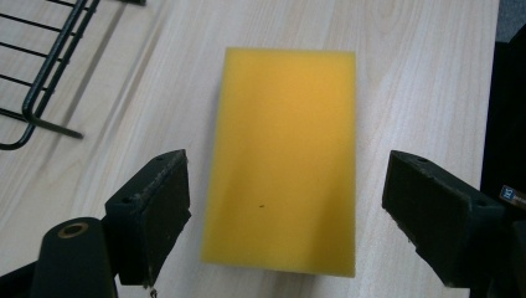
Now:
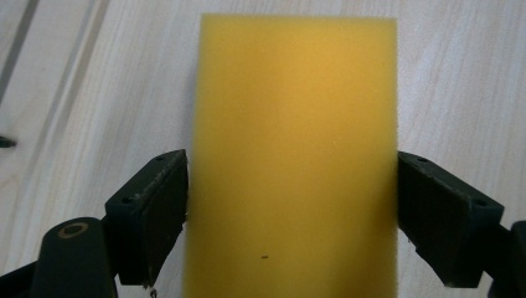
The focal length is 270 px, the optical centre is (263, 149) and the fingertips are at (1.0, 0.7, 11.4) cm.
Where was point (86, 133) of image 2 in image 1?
[133, 130]
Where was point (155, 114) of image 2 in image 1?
[185, 118]
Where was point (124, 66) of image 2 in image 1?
[165, 84]
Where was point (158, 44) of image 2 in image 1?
[190, 69]
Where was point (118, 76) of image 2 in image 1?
[160, 91]
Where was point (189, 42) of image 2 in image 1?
[212, 68]
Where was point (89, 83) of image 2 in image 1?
[139, 96]
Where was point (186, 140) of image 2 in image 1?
[208, 138]
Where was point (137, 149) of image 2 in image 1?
[170, 143]
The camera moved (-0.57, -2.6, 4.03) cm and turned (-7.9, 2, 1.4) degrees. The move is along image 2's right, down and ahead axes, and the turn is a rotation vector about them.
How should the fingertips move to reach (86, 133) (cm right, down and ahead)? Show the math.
Same point in image 1: (133, 130)
Lens distortion: small
Corrected for the turn = (133, 130) rotated by (7.9, -2, -1.4) degrees = (118, 95)
Disparity in y = 95 - 133 = -38 px
Pixels from centre = 95 - 149 = -54 px
Depth = (focal length * move down - pixels from centre * move ahead) / disparity = (270 * (-2.6) - (-54) * 4.03) / (-38) = (-702 - (-217.62)) / (-38) = -484.38 / (-38) = 12.7 cm
Right of the camera = (x - centre x) * depth / focal length = (86 - 263) * 12.7 / 270 = -8.3 cm
Down from the camera = (y - centre y) * depth / focal length = (133 - 149) * 12.7 / 270 = -0.8 cm
Offset = (right, down, depth) - fingertips = (-8.3, -0.8, 12.7) - (1.0, 0.7, 11.4) = (-9.3, -1.5, 1.3) cm
Would the fingertips close on that exact spot? no
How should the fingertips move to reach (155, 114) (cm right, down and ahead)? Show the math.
Same point in image 1: (185, 118)
Lens distortion: small
Corrected for the turn = (185, 118) rotated by (7.9, -2, -1.4) degrees = (171, 81)
Disparity in y = 81 - 114 = -33 px
Pixels from centre = 81 - 149 = -68 px
Depth = (focal length * move down - pixels from centre * move ahead) / disparity = (270 * (-2.6) - (-68) * 4.03) / (-33) = (-702 - (-274.04)) / (-33) = -427.96 / (-33) = 13.0 cm
Right of the camera = (x - centre x) * depth / focal length = (155 - 263) * 13.0 / 270 = -5.2 cm
Down from the camera = (y - centre y) * depth / focal length = (114 - 149) * 13.0 / 270 = -1.7 cm
Offset = (right, down, depth) - fingertips = (-5.2, -1.7, 13.0) - (1.0, 0.7, 11.4) = (-6.2, -2.4, 1.6) cm
Would the fingertips close on that exact spot? no
